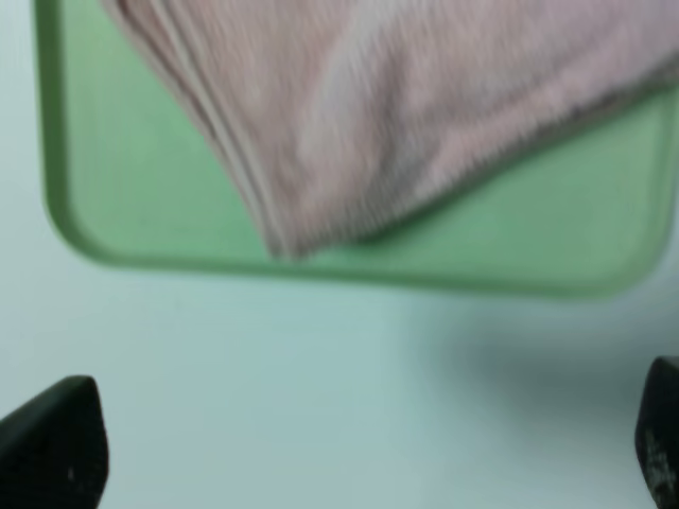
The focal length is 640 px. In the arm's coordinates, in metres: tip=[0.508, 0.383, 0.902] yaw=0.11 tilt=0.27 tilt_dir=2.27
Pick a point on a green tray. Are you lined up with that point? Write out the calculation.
Green tray: at (574, 220)
Spot straight below the gripper: (407, 257)
Gap right in the image ≈ 0.069 m
Gap up in the image ≈ 0.018 m
Image right, in the arm's axes = (cos(yaw), sin(yaw)) = (cos(0.11), sin(0.11)) = (0.994, 0.110)
Image up, in the arm's axes = (-sin(yaw), cos(yaw)) = (-0.110, 0.994)
Move = gap right × image right + gap up × image up = 0.069 × (0.994, 0.110) + 0.018 × (-0.110, 0.994) = (0.067, 0.025) m
Target = tip + move = (0.508, 0.383) + (0.067, 0.025) = (0.575, 0.408) m
Distance to move = √(0.067² + 0.025²) = 0.072 m
Lined up (within 0.02 m)? 0.072 ≥ 0.02, so no
